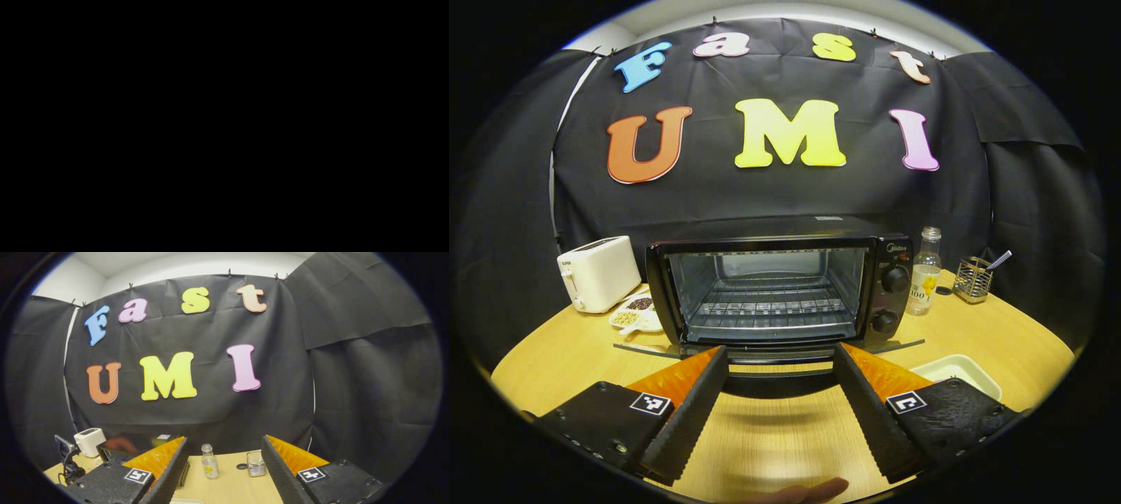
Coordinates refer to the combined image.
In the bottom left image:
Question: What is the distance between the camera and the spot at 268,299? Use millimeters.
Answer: 967 mm

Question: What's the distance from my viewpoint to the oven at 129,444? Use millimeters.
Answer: 450 mm

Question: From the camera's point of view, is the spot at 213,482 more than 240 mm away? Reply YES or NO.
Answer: YES

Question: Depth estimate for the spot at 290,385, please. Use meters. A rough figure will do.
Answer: 0.91 m

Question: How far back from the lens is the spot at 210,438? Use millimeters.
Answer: 828 mm

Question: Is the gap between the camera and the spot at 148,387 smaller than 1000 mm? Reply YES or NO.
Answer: YES

